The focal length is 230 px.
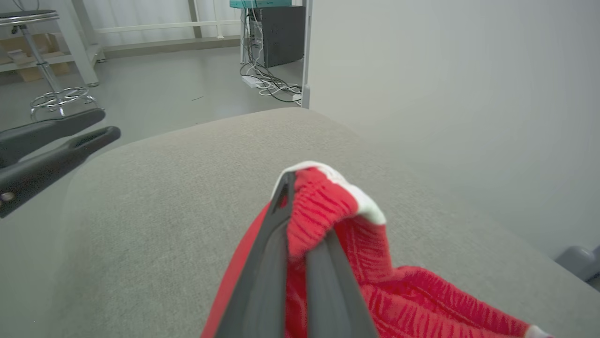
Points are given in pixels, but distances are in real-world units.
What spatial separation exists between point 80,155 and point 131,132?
1.317 m

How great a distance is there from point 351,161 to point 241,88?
1.475m

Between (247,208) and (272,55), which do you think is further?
(272,55)

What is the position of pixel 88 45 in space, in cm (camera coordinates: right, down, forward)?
(-203.9, -118.1, 212.8)

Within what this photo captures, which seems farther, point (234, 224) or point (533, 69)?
point (533, 69)

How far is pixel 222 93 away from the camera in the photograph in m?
1.565

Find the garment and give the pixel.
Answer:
(422, 290)

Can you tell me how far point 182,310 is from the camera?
19.6cm

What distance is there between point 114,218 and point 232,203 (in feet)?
0.487

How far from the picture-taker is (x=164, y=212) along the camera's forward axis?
0.923 ft

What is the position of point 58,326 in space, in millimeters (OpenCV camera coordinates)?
(-215, 143, 189)

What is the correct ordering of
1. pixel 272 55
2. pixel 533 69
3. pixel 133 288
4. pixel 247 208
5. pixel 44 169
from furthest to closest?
pixel 272 55
pixel 533 69
pixel 247 208
pixel 133 288
pixel 44 169

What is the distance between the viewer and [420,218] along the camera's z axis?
283 mm

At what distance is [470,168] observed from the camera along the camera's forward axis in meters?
0.537

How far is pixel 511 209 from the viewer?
1.586ft

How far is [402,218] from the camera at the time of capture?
0.915 ft

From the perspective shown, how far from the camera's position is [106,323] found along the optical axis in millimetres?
191

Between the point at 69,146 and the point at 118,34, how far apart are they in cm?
301.3
